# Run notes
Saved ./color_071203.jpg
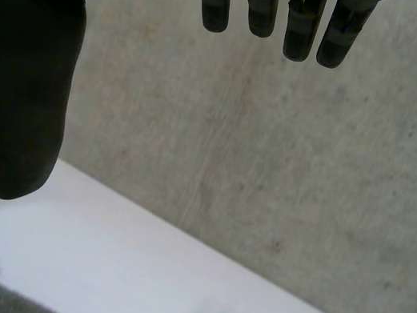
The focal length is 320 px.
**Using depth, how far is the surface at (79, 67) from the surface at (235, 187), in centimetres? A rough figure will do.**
53 centimetres

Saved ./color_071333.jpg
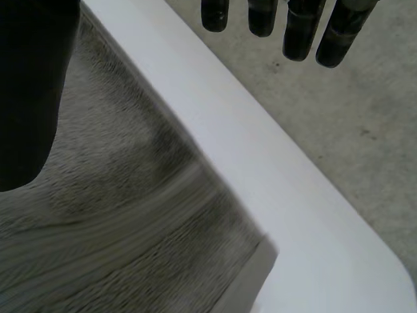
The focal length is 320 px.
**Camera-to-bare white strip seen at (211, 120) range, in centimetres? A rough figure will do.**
47 centimetres

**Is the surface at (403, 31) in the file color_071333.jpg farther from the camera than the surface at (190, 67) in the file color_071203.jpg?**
no

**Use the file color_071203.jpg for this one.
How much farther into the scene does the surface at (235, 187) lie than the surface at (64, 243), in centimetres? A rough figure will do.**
15 centimetres

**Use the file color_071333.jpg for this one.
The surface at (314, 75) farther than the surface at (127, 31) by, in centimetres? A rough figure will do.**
10 centimetres

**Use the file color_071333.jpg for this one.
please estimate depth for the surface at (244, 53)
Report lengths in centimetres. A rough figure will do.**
63 centimetres

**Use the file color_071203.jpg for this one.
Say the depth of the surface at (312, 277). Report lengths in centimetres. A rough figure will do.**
62 centimetres

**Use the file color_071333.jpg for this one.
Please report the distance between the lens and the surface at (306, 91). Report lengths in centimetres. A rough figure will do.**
59 centimetres

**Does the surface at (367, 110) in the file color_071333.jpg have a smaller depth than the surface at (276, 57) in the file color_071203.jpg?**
yes

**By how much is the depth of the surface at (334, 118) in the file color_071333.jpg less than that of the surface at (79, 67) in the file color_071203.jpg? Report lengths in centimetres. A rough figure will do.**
25 centimetres

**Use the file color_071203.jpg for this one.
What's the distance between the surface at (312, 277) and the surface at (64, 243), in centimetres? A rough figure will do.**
46 centimetres

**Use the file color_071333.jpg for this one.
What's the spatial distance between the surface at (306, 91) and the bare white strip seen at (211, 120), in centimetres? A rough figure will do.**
23 centimetres

